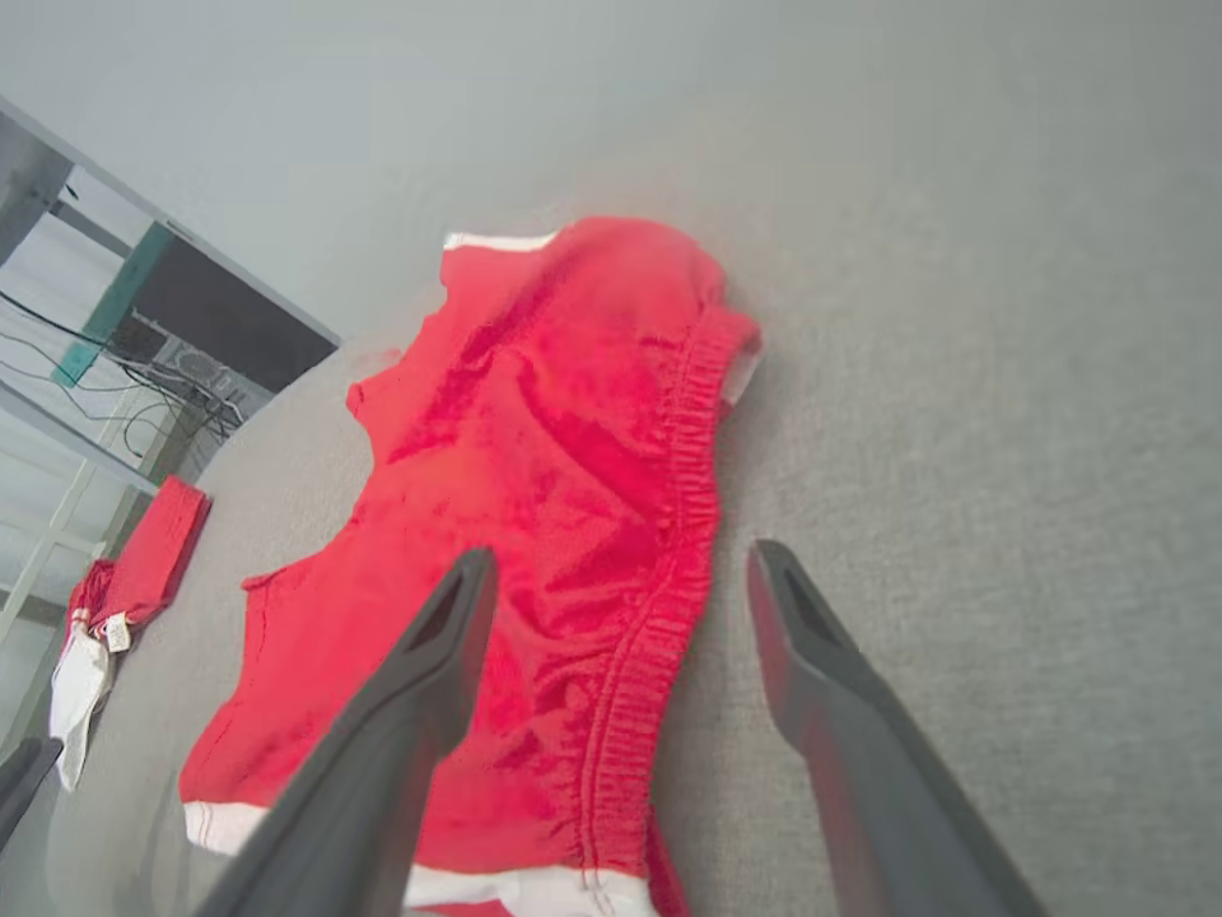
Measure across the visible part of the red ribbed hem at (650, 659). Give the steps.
Actual span ≈ 17.3 cm
Endpoints: (603, 867), (731, 311)
Span in pixels = √((731 − 603)² + (867 − 311)²) = 571 px
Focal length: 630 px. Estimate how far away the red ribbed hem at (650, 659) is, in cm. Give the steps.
Depth = focal length × actual span ÷ span in pixels = 630 × 17.3 ÷ 571 = 19.1 cm
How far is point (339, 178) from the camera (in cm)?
72.7
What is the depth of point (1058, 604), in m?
0.147
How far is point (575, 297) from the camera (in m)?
0.278
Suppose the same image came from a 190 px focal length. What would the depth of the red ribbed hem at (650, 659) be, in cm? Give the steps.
Depth = focal length × actual span ÷ span in pixels = 190 × 17.3 ÷ 571 = 5.8 cm
